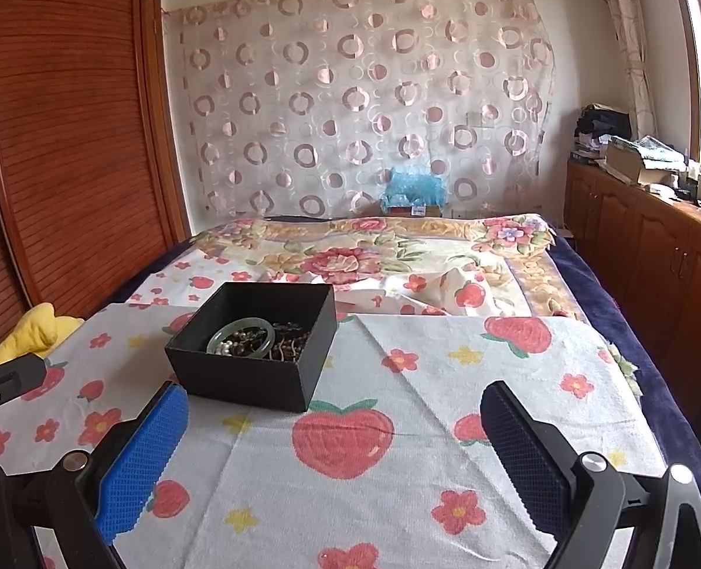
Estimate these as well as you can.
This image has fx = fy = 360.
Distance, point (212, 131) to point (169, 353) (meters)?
~2.155 meters
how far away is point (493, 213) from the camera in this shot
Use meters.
~2.040 meters
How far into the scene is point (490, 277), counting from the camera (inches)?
~41.2 inches
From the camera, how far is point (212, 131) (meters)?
~2.033 meters
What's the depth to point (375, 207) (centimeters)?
~217.6 centimeters
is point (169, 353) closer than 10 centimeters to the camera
no
